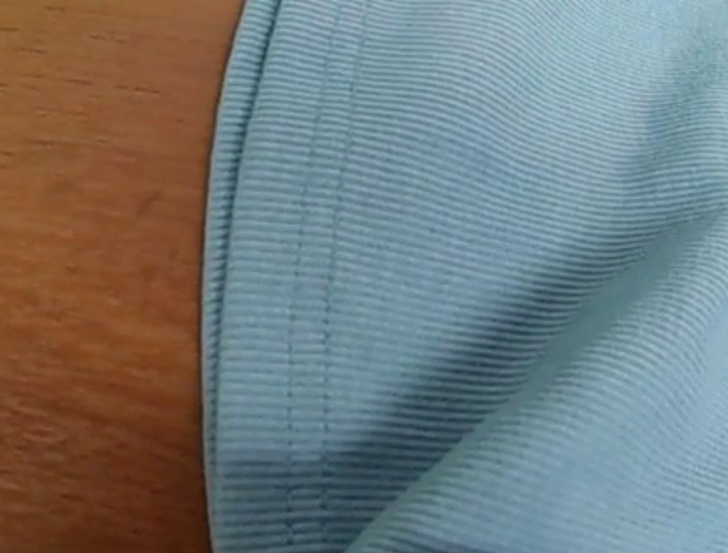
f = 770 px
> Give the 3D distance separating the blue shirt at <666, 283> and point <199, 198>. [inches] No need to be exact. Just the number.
3
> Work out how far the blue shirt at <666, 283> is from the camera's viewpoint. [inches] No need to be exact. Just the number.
5
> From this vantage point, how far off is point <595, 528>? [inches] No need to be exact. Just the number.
5
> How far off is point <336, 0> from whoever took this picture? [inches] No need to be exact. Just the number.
6
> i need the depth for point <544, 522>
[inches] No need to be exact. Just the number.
4
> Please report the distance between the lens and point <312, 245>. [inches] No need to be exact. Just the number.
5
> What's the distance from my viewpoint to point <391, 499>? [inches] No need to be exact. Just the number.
4
